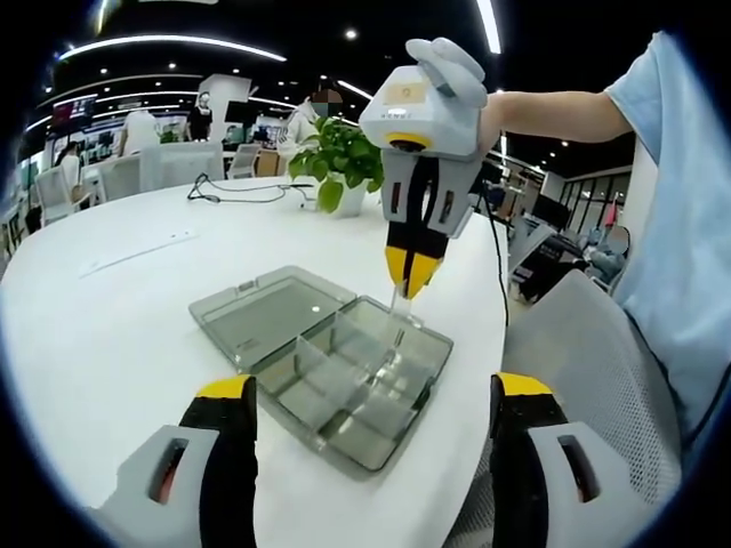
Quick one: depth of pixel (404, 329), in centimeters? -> 25.2 centimeters.
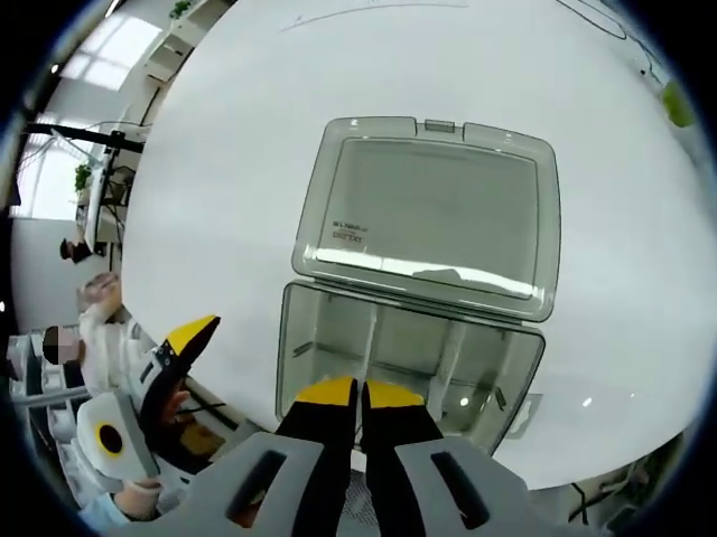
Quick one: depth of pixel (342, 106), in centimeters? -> 17.8 centimeters.
